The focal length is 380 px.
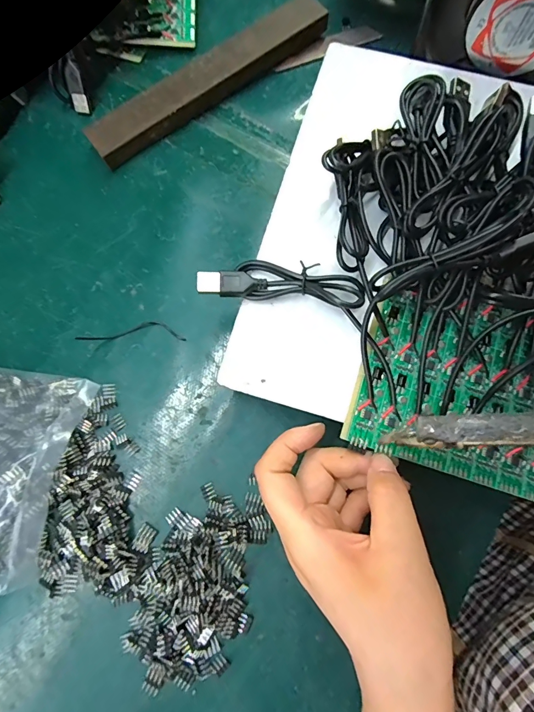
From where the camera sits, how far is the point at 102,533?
0.749 feet

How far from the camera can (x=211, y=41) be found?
1.013 ft

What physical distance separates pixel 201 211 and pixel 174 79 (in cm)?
10.4

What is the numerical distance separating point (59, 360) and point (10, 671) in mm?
178

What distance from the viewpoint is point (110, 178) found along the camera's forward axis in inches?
11.39

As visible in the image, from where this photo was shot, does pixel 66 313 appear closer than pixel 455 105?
No

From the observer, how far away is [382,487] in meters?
0.181

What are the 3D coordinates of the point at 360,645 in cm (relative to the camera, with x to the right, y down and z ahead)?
(4.0, 12.3, 16.5)

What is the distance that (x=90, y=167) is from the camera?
0.291 metres

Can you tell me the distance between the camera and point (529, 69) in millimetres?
249

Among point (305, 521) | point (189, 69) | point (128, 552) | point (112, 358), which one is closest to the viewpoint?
point (305, 521)

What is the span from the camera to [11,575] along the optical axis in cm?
21.9

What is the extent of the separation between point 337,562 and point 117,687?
158mm

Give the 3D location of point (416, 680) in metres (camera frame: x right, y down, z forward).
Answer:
(0.060, 0.129, 0.155)

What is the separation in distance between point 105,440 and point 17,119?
26.7 cm

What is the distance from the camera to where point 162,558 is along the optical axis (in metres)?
0.230

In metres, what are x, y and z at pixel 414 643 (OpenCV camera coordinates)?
(0.060, 0.116, 0.156)

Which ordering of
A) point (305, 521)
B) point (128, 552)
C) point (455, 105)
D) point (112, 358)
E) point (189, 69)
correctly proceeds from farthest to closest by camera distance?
point (189, 69)
point (112, 358)
point (128, 552)
point (455, 105)
point (305, 521)

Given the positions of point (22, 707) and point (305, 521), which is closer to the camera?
point (305, 521)

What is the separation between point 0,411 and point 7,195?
6.50 inches

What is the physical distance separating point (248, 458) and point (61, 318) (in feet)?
0.532

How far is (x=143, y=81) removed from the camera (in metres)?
0.304

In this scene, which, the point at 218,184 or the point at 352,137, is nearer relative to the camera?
the point at 352,137
